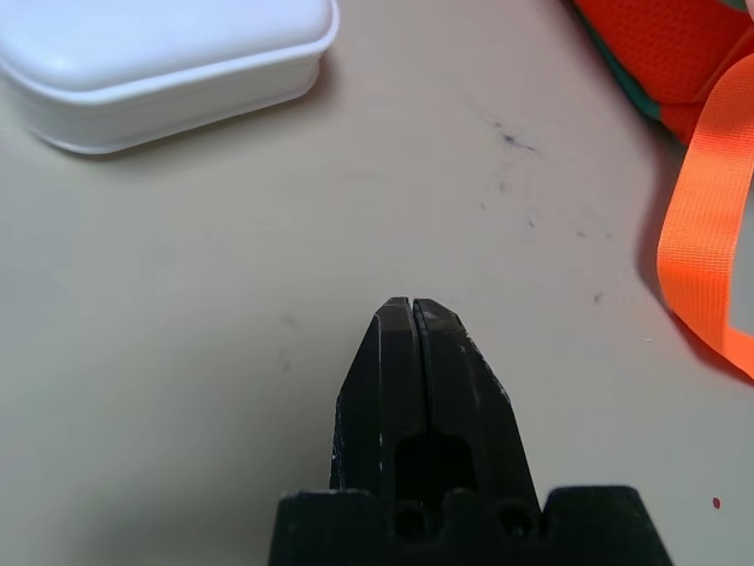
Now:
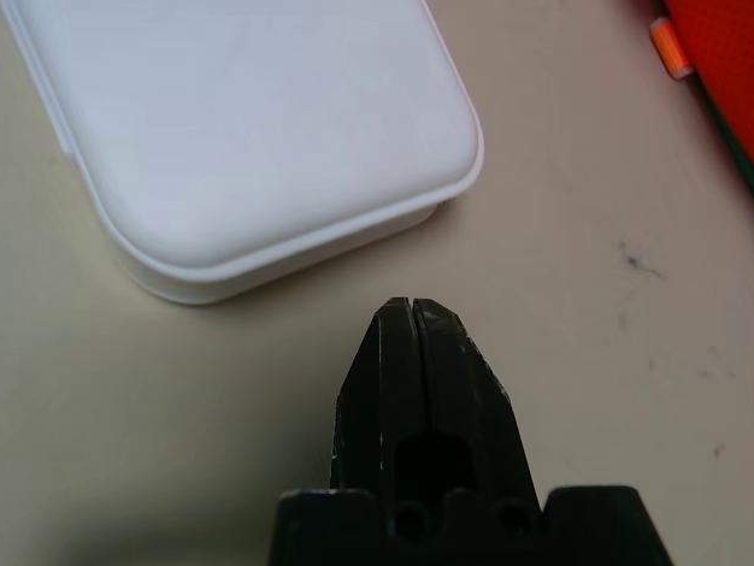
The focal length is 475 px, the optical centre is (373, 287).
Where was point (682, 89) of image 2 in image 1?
out of view
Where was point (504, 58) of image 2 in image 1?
out of view
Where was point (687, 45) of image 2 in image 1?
out of view
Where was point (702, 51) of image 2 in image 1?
out of view
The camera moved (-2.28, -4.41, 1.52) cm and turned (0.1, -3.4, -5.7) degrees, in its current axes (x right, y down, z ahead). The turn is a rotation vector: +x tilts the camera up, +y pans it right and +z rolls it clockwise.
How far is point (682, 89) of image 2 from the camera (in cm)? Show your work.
Same point in image 1: out of view, so can't triangulate
Depth by eye ~ 19.4 cm
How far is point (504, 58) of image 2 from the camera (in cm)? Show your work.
Same point in image 1: out of view, so can't triangulate
Depth by eye ~ 17.0 cm
